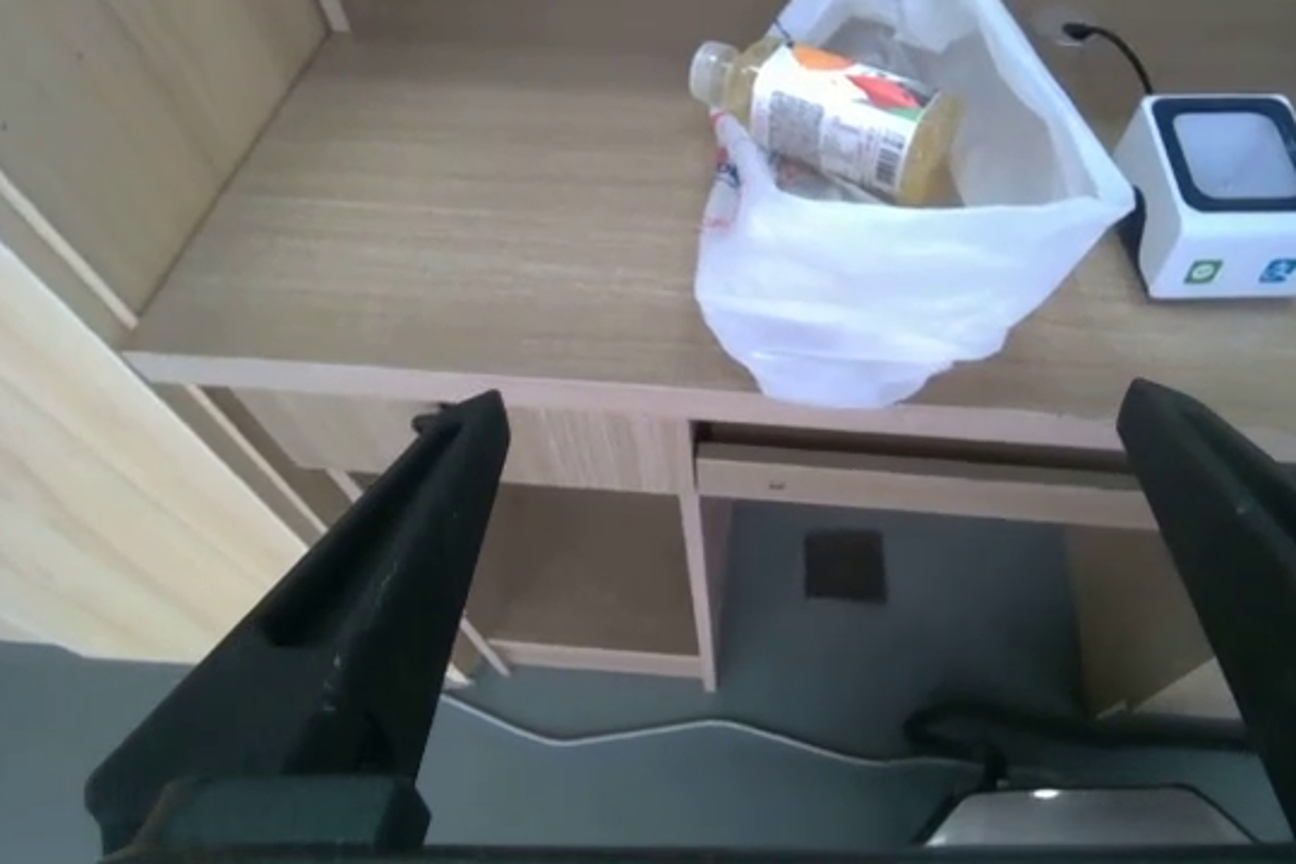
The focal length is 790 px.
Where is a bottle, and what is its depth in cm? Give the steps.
Location: (841, 116)
Edges: (808, 163), (847, 60)
Span in the image = sqrt((847 - 808)^2 + (163 - 60)^2) = 110 px
Physical span ≈ 6.3 cm
Depth = focal length * physical span / span in the image = 790 * 6.3 / 110 = 45.2 cm
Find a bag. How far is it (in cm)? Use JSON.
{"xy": [858, 296], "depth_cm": 34.1}
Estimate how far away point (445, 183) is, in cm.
49.3
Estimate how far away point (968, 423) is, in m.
0.41
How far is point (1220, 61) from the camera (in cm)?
60.1
